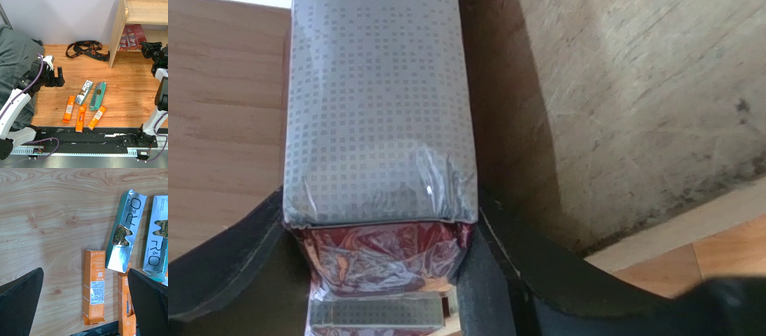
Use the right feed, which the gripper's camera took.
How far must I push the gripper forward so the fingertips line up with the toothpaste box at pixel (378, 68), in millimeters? Something like 5 mm.
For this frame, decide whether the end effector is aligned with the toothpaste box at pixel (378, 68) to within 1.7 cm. no
